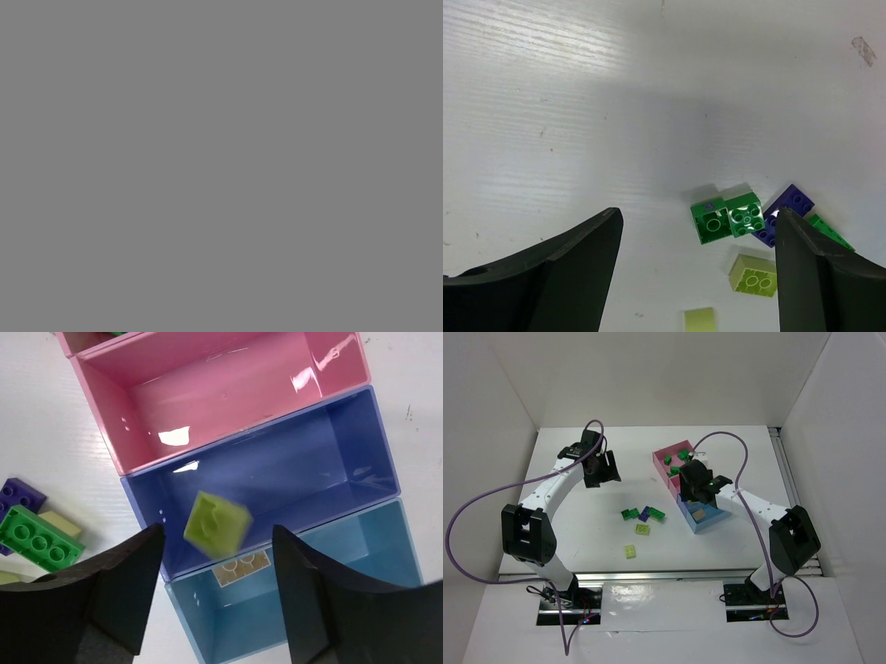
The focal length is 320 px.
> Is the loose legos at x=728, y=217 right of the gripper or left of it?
Right
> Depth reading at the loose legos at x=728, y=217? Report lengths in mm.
About 285 mm
